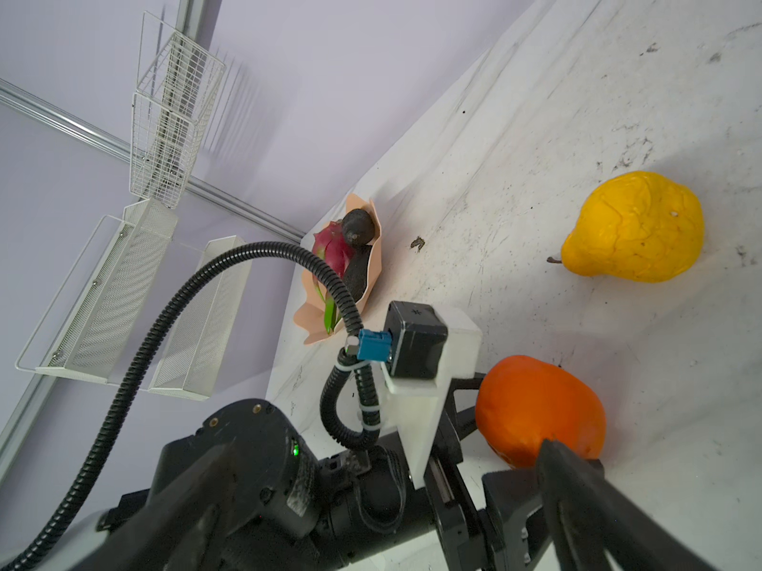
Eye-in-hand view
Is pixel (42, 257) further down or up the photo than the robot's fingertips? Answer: up
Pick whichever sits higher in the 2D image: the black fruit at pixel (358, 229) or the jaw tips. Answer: the black fruit at pixel (358, 229)
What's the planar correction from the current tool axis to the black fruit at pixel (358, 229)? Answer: 0.040 m to the left and 0.063 m down
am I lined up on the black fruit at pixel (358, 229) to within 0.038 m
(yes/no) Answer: no
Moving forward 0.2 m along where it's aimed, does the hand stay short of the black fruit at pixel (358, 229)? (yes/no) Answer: yes
